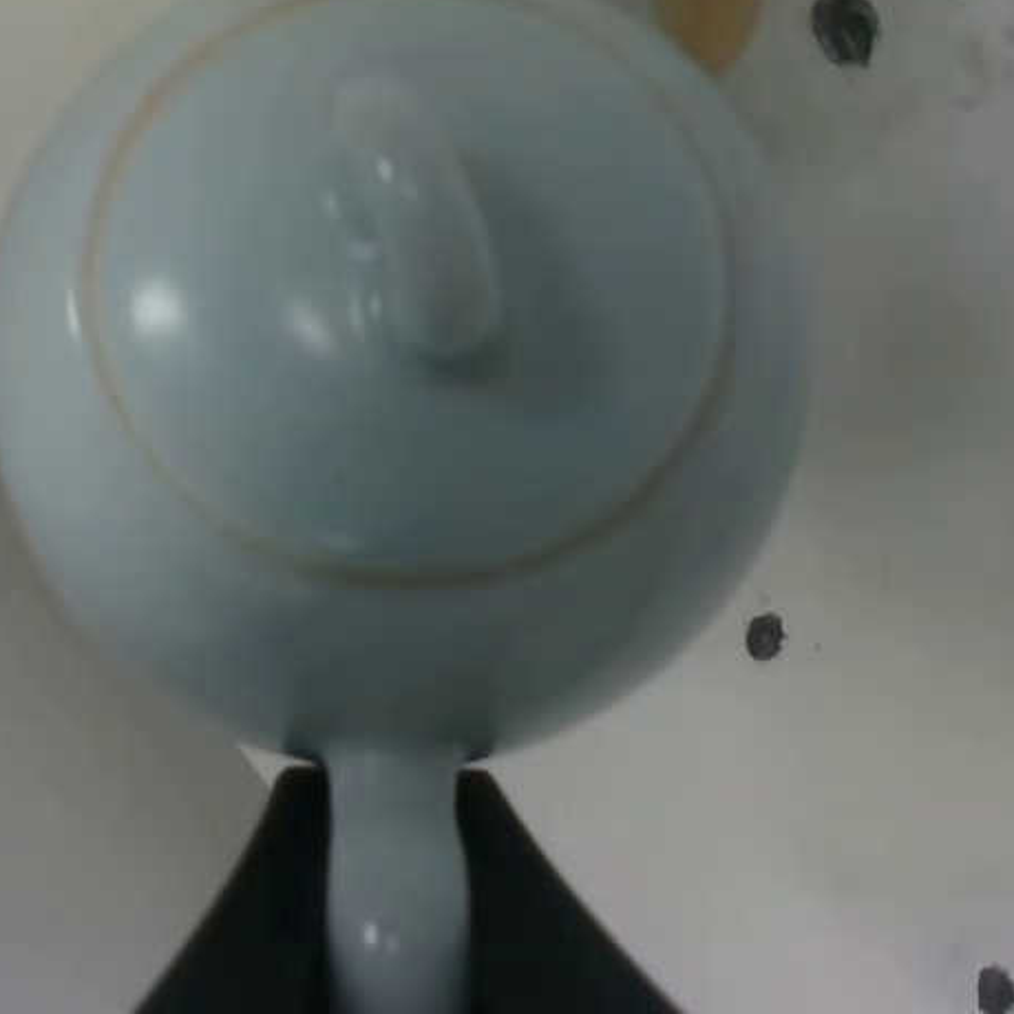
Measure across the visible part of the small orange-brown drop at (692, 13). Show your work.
Actual span ~ 1.4 cm
Edges: (657, 13), (758, 13)
Span in the image = 758 - 657 = 101 px
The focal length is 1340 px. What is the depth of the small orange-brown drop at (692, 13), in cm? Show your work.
Depth = focal length * actual span / span in the image = 1340 * 1.4 / 101 = 18.6 cm
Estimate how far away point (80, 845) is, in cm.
41.5
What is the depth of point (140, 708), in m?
0.424
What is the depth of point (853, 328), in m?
0.200
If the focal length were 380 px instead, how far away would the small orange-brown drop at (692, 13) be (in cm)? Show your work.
Depth = focal length * actual span / span in the image = 380 * 1.4 / 101 = 5.3 cm
